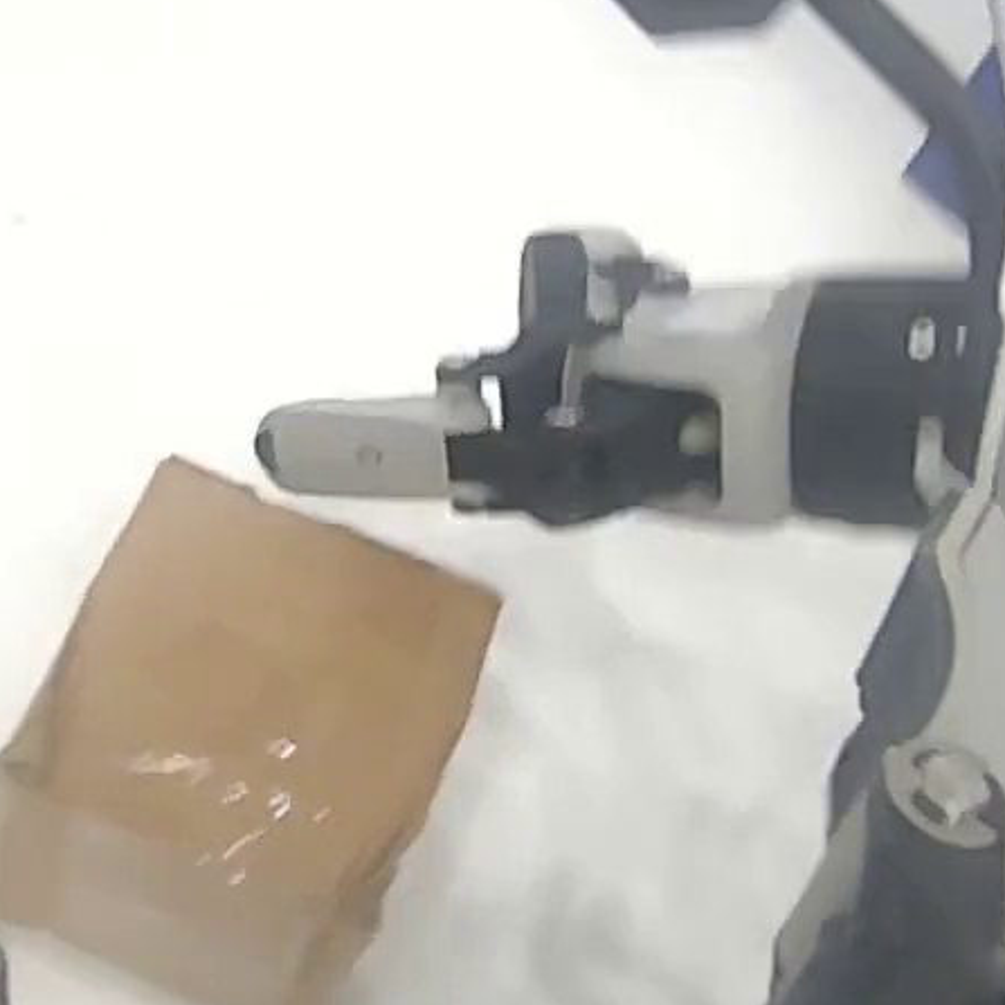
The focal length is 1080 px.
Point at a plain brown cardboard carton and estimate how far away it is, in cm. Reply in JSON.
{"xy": [219, 770], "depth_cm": 18.9}
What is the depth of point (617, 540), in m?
0.369
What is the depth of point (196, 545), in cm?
21.1
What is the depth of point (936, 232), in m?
0.575
